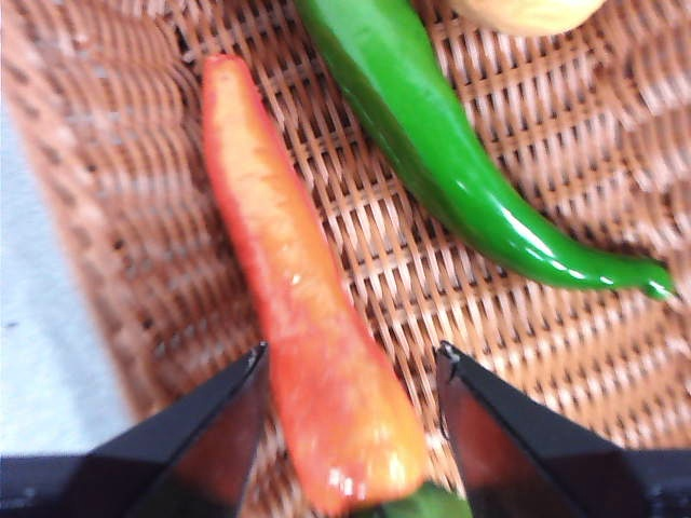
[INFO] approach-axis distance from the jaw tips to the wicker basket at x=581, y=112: 0.063 m
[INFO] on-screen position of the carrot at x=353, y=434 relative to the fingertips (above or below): below
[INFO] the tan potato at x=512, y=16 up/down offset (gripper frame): 0.087 m up
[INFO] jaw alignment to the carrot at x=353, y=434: 0.000 m to the right, 0.022 m down
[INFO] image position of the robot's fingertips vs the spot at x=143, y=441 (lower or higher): higher
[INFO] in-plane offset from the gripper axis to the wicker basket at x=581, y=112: 0.079 m to the right, 0.060 m up
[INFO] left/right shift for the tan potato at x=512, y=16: 0.045 m to the right
